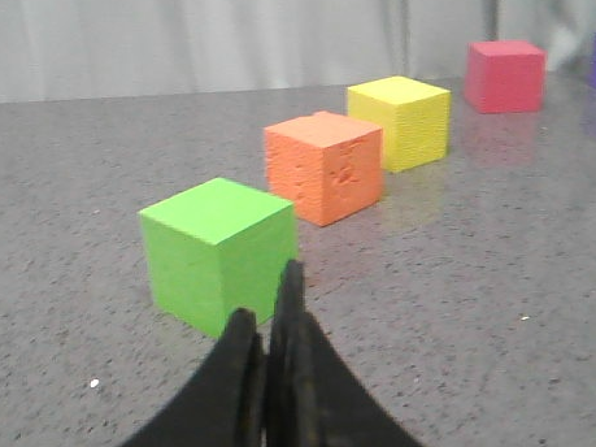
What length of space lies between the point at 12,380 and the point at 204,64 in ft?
1.672

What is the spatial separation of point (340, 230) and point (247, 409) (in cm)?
34.9

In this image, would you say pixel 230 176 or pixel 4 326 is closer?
pixel 4 326

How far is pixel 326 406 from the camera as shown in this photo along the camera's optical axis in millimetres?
85

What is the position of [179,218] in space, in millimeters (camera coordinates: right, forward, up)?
(-61, 326, 2)

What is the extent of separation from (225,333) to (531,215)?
383 mm

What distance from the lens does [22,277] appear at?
39.4cm

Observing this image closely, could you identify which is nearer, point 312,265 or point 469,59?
point 312,265

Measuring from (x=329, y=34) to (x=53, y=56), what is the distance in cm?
31.8

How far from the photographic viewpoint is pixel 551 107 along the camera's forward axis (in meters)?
0.669

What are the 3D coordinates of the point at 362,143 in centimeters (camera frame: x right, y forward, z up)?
(4.5, 44.3, 5.6)

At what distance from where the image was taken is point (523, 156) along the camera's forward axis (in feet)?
1.811

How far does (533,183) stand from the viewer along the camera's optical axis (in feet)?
1.640

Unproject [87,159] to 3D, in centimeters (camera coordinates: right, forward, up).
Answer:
(-19.1, 57.3, 5.8)

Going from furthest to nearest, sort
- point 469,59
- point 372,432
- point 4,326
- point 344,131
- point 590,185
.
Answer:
point 469,59, point 590,185, point 344,131, point 4,326, point 372,432

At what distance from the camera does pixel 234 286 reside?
0.319 metres

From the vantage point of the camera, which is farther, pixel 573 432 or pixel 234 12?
pixel 234 12

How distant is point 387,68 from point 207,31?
0.724 ft

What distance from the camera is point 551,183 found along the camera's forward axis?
1.637 ft

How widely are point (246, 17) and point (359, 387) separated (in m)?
0.686

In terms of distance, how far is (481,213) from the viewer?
0.457 m

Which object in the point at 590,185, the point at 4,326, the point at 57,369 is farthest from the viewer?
the point at 590,185

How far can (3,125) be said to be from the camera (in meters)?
0.667
